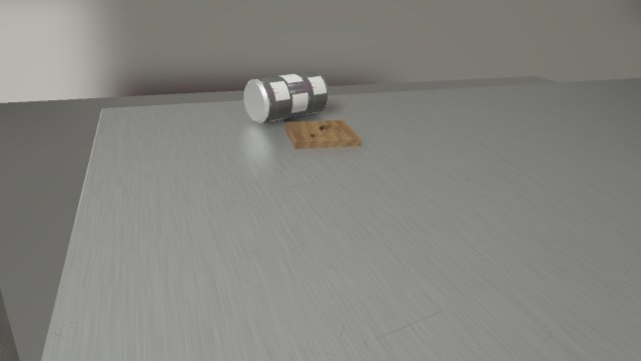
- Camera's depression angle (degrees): 23
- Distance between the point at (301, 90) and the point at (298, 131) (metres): 0.100
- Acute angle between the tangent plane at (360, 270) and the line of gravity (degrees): 90
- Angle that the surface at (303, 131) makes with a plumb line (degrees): 90
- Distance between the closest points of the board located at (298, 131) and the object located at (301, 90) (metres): 0.022
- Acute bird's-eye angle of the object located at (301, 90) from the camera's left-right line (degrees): 40
